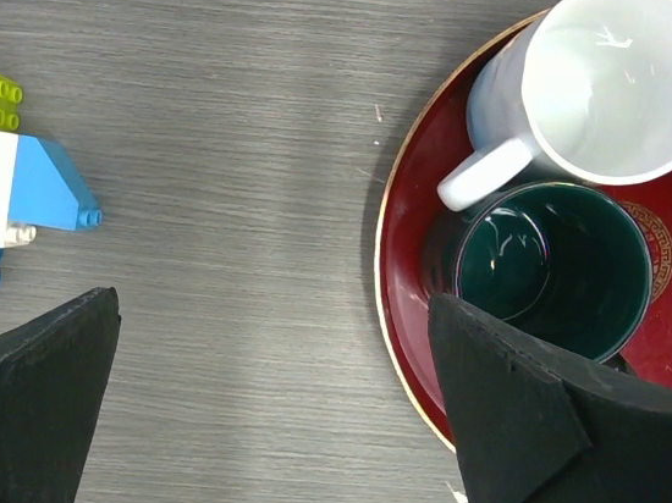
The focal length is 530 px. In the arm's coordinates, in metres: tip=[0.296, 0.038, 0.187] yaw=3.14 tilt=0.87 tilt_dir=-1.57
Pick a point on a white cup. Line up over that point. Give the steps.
White cup: at (595, 98)
Going straight down, the gripper lands at: (276, 267)
Offset right in the image ~ 0.183 m
Offset up in the image ~ 0.098 m
Image right, in the arm's axes = (cos(yaw), sin(yaw)) = (cos(3.14), sin(3.14)) = (-1.000, 0.002)
Image up, in the arm's axes = (-sin(yaw), cos(yaw)) = (-0.002, -1.000)
Move = offset right * image right + offset up * image up = 0.183 * (-1.000, 0.002) + 0.098 * (-0.002, -1.000) = (-0.183, -0.098) m
New position = tip + move = (0.296, 0.038) + (-0.183, -0.098) = (0.113, -0.060) m
Length of the move = sqrt((-0.183)**2 + (-0.098)**2) = 0.208 m
Lined up already (within 0.02 m)? 0.208 >= 0.02, so no
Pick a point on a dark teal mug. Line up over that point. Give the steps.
Dark teal mug: at (538, 254)
Going straight down, the gripper lands at: (276, 267)
Offset right in the image ~ 0.153 m
Offset up in the image ~ 0.008 m
Image right, in the arm's axes = (cos(yaw), sin(yaw)) = (cos(3.14), sin(3.14)) = (-1.000, 0.002)
Image up, in the arm's axes = (-sin(yaw), cos(yaw)) = (-0.002, -1.000)
Move = offset right * image right + offset up * image up = 0.153 * (-1.000, 0.002) + 0.008 * (-0.002, -1.000) = (-0.153, -0.008) m
New position = tip + move = (0.296, 0.038) + (-0.153, -0.008) = (0.143, 0.030) m
Length of the move = sqrt((-0.153)**2 + (-0.008)**2) = 0.153 m
Lined up already (within 0.02 m)? 0.153 >= 0.02, so no
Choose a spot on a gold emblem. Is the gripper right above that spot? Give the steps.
Gold emblem: at (664, 250)
Going straight down, the gripper lands at: (276, 267)
Offset right in the image ~ 0.235 m
Offset up in the image ~ 0.009 m
Image right, in the arm's axes = (cos(yaw), sin(yaw)) = (cos(3.14), sin(3.14)) = (-1.000, 0.002)
Image up, in the arm's axes = (-sin(yaw), cos(yaw)) = (-0.002, -1.000)
Move = offset right * image right + offset up * image up = 0.235 * (-1.000, 0.002) + 0.009 * (-0.002, -1.000) = (-0.235, -0.009) m
New position = tip + move = (0.296, 0.038) + (-0.235, -0.009) = (0.061, 0.029) m
Length of the move = sqrt((-0.235)**2 + (-0.009)**2) = 0.235 m
Lined up (within 0.02 m)? 0.235 >= 0.02, so no
